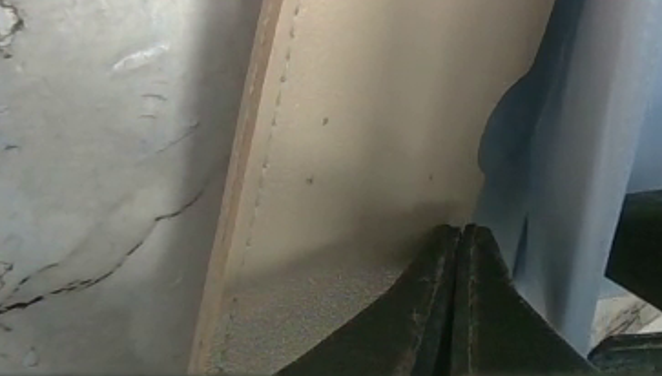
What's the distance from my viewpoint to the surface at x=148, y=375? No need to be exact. ~12 cm.
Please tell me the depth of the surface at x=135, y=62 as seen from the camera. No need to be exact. ~10 cm.
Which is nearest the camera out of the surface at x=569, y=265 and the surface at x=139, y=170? The surface at x=139, y=170.
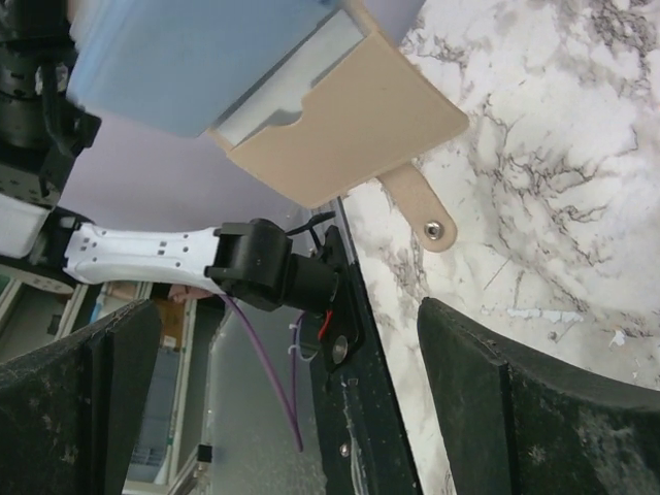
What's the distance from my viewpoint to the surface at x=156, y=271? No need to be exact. ~49 cm.
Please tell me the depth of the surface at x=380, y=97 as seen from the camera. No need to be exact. ~19 cm.
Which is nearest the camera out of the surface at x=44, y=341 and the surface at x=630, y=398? The surface at x=630, y=398.
